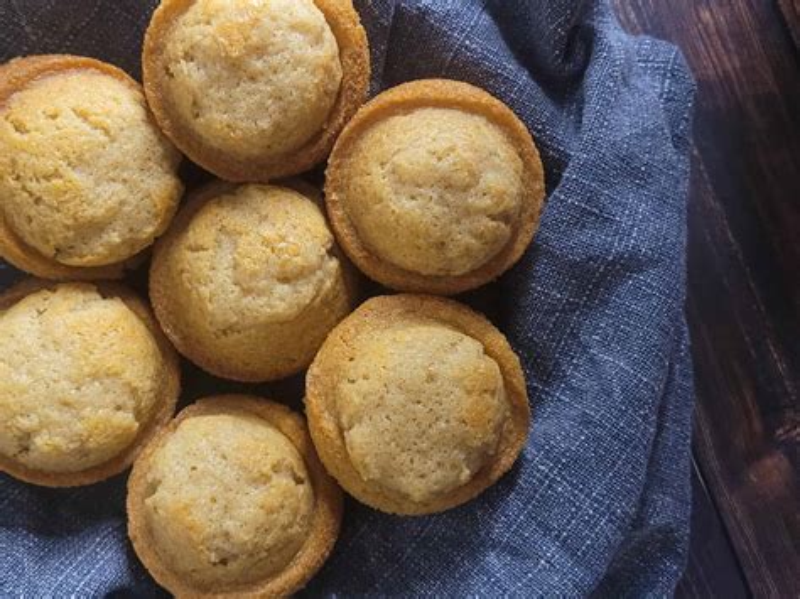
Which has the larger depth value, pixel (782, 205) or the golden brown muffin located at (416, 404)? -> Pixel (782, 205)
Estimate the distance between the camera and pixel (166, 125). Use cm. -> About 50.0 cm
Work out how far pixel (677, 446) is from the camera's viewpoint. Use cm. -> About 55.1 cm
the depth at pixel (267, 14)? Use cm. -> About 48.4 cm
Give me the direct distance from the golden brown muffin located at (416, 404) to pixel (677, 446). Use cm. -> About 11.2 cm
